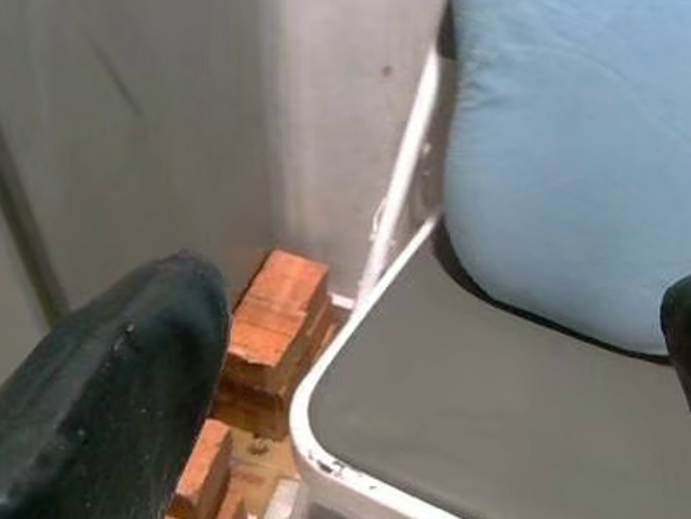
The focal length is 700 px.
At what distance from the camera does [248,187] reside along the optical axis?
2.844ft

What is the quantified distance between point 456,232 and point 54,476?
60.1 centimetres

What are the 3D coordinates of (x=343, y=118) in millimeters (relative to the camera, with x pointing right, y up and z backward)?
(-1, 179, -889)

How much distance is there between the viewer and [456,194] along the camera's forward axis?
2.065ft

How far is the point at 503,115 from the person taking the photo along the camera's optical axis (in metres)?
0.575

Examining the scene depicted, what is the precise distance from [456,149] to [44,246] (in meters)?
0.342

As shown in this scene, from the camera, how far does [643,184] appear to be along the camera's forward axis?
0.535 m

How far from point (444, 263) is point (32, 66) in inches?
15.63

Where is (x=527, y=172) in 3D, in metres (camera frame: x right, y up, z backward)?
(0.152, 0.073, -0.578)

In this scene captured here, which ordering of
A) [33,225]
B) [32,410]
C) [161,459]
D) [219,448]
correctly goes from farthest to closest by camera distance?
[219,448], [33,225], [161,459], [32,410]

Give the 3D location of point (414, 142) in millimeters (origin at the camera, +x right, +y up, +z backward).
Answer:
(67, 112, -670)

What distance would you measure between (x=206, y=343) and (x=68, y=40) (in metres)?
0.458

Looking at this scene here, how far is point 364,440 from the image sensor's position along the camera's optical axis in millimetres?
533

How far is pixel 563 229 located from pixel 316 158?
0.439 meters

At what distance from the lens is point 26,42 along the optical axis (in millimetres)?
453

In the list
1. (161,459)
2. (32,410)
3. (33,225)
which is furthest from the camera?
(33,225)

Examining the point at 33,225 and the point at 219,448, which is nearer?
the point at 33,225

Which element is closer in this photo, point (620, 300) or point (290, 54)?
point (620, 300)

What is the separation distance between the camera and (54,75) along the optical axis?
484 millimetres

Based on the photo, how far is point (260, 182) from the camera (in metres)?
0.903

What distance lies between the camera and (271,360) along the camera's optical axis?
0.876m

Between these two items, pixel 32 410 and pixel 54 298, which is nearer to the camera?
pixel 32 410

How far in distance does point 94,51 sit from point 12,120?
0.294 feet
